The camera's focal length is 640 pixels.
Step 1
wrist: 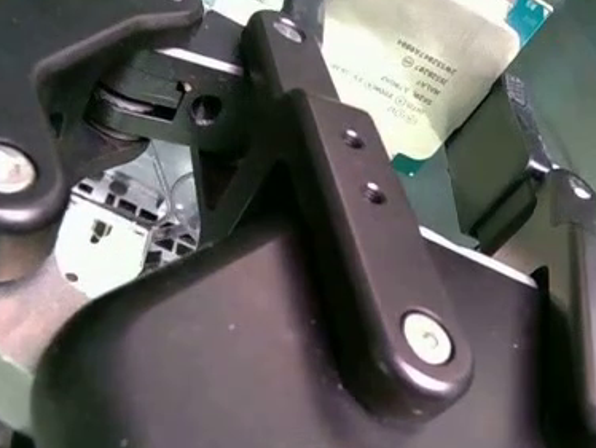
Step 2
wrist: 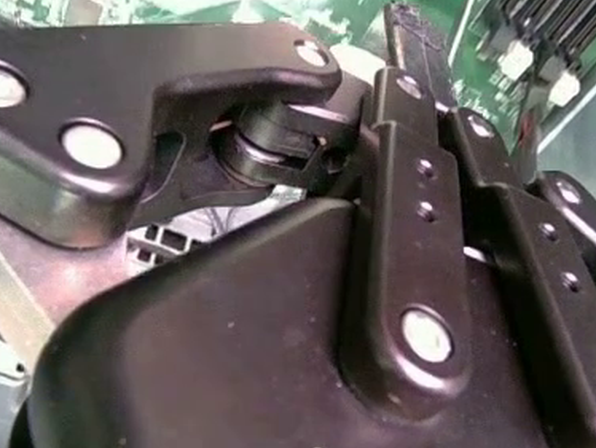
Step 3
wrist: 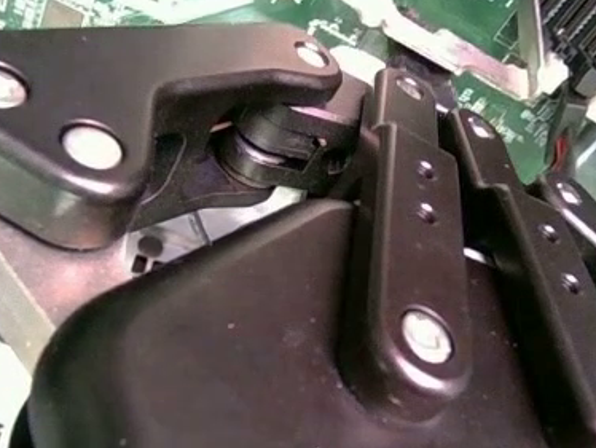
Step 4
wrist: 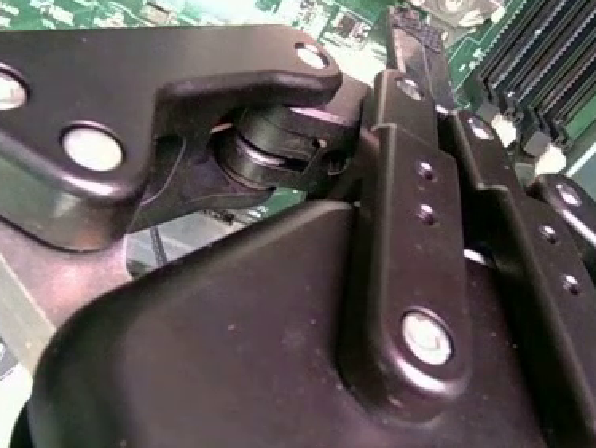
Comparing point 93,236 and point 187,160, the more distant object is point 187,160.
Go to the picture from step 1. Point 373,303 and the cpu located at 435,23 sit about 8.4 cm from each other.
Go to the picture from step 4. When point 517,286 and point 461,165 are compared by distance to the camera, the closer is point 517,286.
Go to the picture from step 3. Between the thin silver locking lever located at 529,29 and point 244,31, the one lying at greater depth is the thin silver locking lever located at 529,29.
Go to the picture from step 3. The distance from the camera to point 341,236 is 8.0 cm.
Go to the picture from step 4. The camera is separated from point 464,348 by 6.5 cm.
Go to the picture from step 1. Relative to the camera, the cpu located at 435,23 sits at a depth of 12.7 cm.
